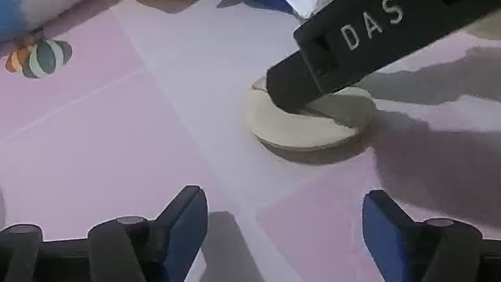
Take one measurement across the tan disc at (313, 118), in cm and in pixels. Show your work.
Physical size ≈ 5.0 cm
Edges: (242, 112), (370, 123)
Size in the image = sqrt((370 - 242)^2 + (123 - 112)^2) = 128 px
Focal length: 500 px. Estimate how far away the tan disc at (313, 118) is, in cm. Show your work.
Depth = focal length * physical size / size in the image = 500 * 5.0 / 128 = 19.5 cm
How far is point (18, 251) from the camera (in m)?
0.08
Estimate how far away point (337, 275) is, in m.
0.15
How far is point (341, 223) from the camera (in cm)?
16.4
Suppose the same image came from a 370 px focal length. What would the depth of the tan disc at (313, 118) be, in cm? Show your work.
Depth = focal length * physical size / size in the image = 370 * 5.0 / 128 = 14.5 cm
